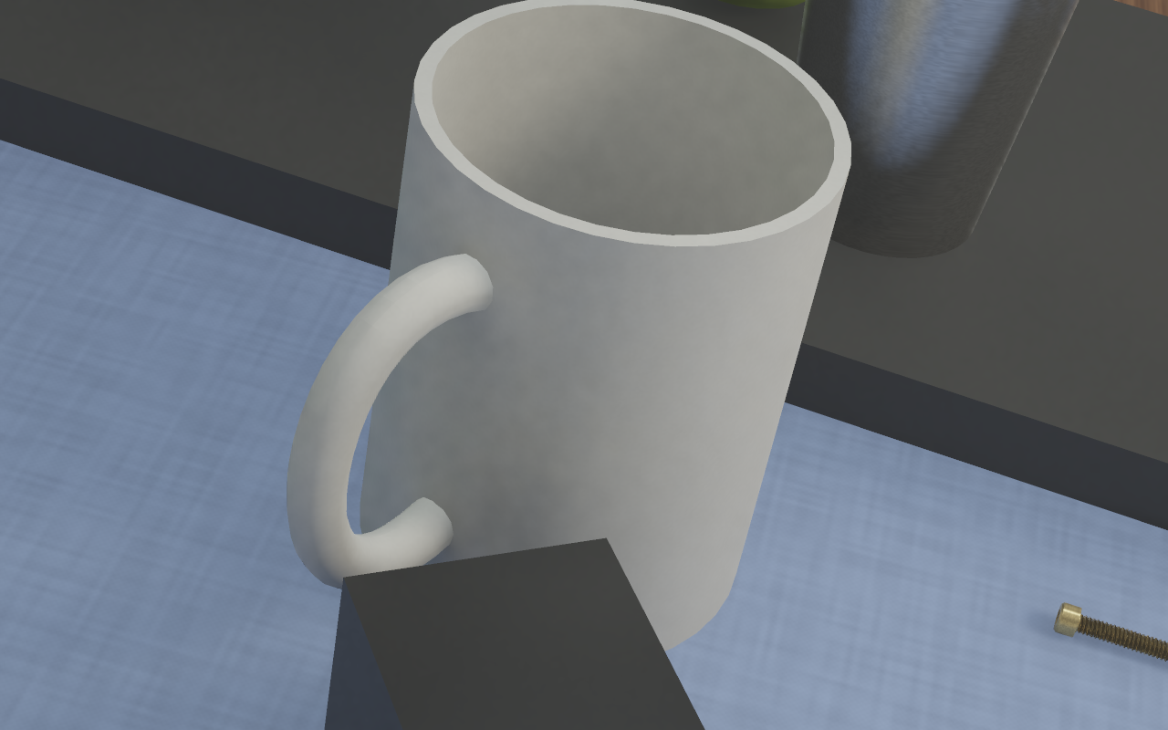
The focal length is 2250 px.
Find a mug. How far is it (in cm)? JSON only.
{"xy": [576, 316], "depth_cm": 36.6}
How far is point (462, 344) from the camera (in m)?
0.380
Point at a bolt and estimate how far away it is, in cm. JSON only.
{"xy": [1107, 632], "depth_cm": 44.2}
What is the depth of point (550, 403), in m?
0.378
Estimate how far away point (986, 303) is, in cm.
49.9
